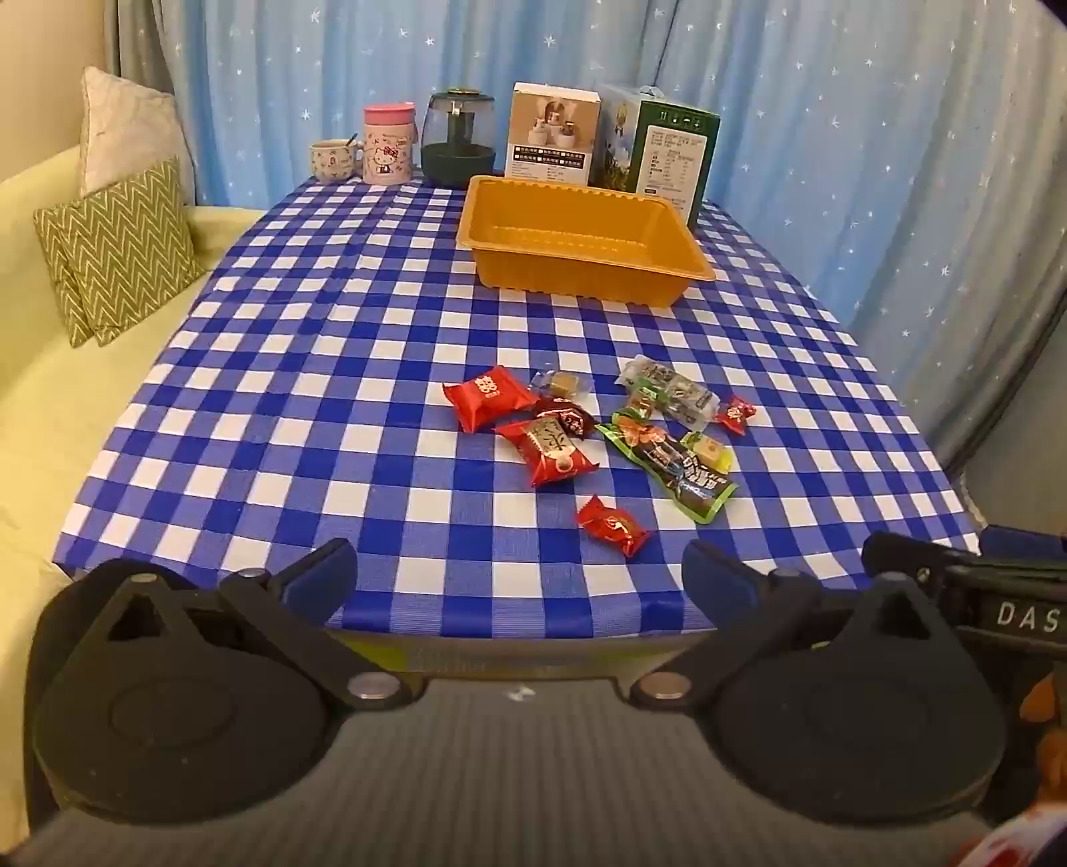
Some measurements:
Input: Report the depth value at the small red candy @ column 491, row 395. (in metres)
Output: 0.366m.
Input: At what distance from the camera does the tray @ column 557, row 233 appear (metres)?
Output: 0.634m.
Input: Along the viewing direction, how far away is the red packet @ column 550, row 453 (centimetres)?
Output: 32.7cm.
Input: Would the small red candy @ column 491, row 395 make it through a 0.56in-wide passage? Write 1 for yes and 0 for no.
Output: 0
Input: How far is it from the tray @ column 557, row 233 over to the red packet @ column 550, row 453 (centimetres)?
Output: 41.2cm.
